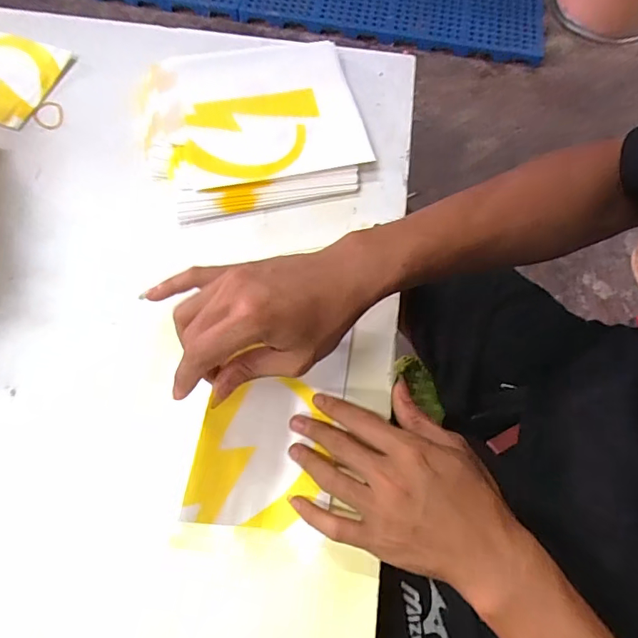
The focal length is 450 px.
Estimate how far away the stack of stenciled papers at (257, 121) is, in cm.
46.0
